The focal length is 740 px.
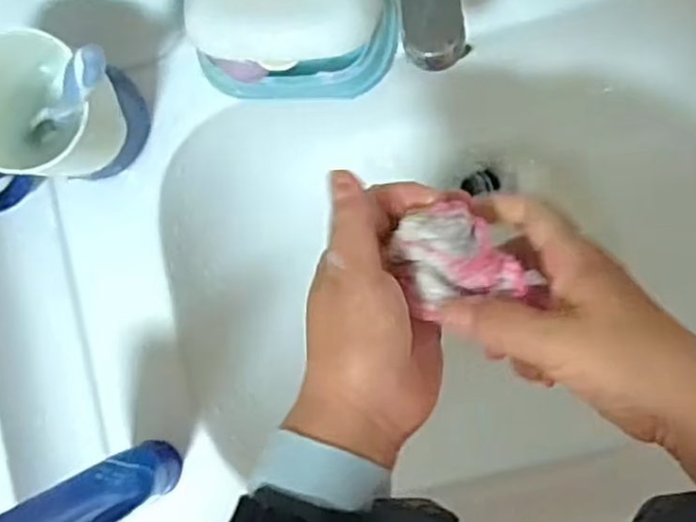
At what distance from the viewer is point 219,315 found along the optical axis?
0.57 metres

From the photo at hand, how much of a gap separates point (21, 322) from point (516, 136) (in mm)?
393

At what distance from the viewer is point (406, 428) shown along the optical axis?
1.144ft

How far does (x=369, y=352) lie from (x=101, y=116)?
0.26 meters

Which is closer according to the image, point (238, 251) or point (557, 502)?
point (557, 502)

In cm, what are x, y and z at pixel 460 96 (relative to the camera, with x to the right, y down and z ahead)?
(9.1, -13.2, 58.7)

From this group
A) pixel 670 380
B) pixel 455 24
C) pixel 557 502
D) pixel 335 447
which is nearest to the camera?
pixel 670 380

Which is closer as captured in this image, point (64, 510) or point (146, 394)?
point (64, 510)

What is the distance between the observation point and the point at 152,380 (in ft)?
1.74

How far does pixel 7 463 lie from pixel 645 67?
51.4cm

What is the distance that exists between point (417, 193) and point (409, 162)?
249 mm

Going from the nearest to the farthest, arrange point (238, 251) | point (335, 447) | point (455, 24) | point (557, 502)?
point (335, 447) → point (455, 24) → point (557, 502) → point (238, 251)

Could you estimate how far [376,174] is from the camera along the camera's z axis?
24.84 inches

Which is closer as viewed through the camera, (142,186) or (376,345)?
(376,345)

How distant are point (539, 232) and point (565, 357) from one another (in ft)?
0.25

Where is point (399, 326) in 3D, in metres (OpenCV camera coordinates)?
(0.025, 0.030, 0.344)

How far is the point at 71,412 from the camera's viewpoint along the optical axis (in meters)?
0.52

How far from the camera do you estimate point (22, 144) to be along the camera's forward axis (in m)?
0.52

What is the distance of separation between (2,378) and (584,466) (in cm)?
39.1

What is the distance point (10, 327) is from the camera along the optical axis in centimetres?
51.4

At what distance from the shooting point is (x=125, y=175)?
53.7cm

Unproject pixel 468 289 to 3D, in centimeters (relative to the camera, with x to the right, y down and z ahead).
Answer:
(6.0, 1.4, 36.3)

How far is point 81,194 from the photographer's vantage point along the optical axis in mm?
539
